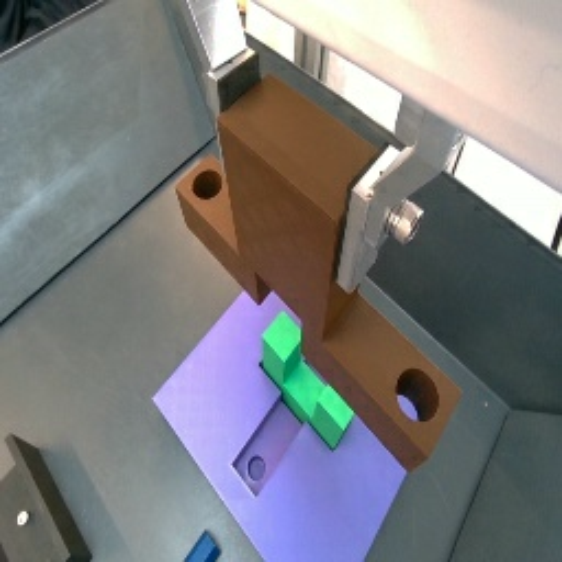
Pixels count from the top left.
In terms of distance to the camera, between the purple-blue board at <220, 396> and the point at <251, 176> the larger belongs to the purple-blue board at <220, 396>.
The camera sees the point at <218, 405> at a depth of 36.0 centimetres.
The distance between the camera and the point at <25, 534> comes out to 35.0 centimetres.
